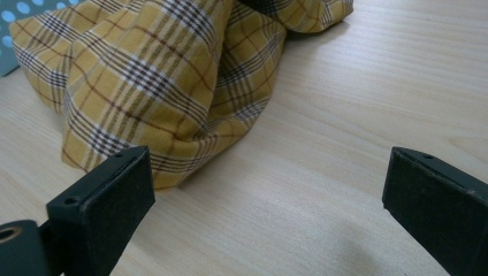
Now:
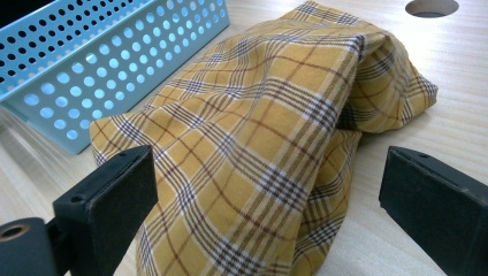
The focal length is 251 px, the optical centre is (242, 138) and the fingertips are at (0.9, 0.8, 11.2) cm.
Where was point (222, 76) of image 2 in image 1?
out of view
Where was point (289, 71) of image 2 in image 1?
out of view
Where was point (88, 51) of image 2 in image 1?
out of view
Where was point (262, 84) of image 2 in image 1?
out of view
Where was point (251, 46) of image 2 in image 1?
out of view
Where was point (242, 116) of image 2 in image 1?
out of view
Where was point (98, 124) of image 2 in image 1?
[19, 23]
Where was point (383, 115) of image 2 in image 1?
[302, 7]
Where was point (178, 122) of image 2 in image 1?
[107, 13]
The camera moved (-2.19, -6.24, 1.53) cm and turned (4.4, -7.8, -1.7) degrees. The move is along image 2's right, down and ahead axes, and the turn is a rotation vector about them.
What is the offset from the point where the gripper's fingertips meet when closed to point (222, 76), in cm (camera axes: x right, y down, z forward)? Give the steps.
Same point in image 1: out of view, so can't triangulate
Depth by eye: about 17.7 cm
Right of the camera = (x - centre x) * depth / focal length = (222 - 242) * 17.7 / 251 = -1.4 cm
Down from the camera = (y - centre y) * depth / focal length = (76 - 138) * 17.7 / 251 = -4.4 cm
Offset = (right, down, depth) - fingertips = (-1.4, -4.4, 17.7) - (0.9, 0.8, 11.2) = (-2.3, -5.2, 6.5) cm
Between the fingers? no
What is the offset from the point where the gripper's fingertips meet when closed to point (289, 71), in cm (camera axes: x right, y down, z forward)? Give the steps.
Same point in image 1: out of view, so can't triangulate
Depth by eye: about 10.4 cm
Right of the camera = (x - centre x) * depth / focal length = (289 - 242) * 10.4 / 251 = 1.9 cm
Down from the camera = (y - centre y) * depth / focal length = (71 - 138) * 10.4 / 251 = -2.8 cm
Offset = (right, down, depth) - fingertips = (1.9, -2.8, 10.4) - (0.9, 0.8, 11.2) = (1.0, -3.6, -0.8) cm
Between the fingers? no
